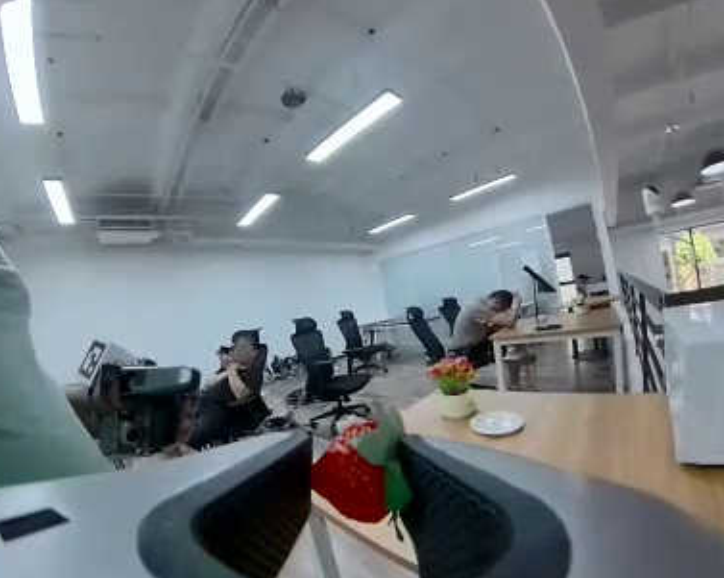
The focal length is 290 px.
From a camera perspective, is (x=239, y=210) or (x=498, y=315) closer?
(x=498, y=315)

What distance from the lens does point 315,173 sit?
16.270ft

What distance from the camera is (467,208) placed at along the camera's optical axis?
588.1 cm

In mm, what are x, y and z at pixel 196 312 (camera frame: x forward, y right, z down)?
(4696, -2921, 399)

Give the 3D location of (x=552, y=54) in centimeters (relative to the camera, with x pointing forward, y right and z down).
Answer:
(245.1, 219.0, -272.4)

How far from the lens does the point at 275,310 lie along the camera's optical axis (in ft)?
18.622

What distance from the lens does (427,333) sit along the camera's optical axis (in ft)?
10.085

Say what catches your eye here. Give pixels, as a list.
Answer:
- strawberry [352,477]

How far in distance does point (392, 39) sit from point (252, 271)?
15.002ft

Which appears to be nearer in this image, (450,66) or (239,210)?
(450,66)

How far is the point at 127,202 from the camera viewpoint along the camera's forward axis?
12.454 ft

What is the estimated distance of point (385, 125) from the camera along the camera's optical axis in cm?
384.9

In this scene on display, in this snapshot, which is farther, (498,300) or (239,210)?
(239,210)

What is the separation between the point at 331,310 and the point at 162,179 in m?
4.251

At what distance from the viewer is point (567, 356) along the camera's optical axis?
3.532 metres

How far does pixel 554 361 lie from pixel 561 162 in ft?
12.259

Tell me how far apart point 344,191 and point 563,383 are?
202.27 inches

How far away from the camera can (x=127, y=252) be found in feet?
13.516
